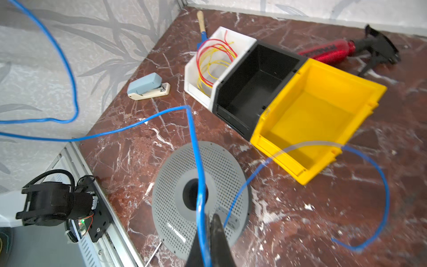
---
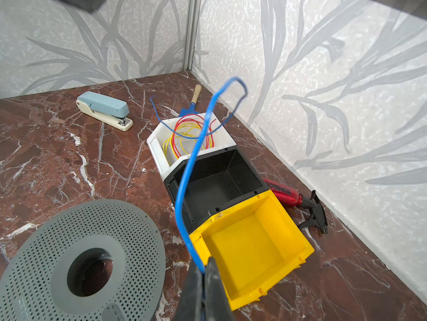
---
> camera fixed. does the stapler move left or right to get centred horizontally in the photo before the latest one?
right
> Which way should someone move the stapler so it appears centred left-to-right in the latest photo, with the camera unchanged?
right
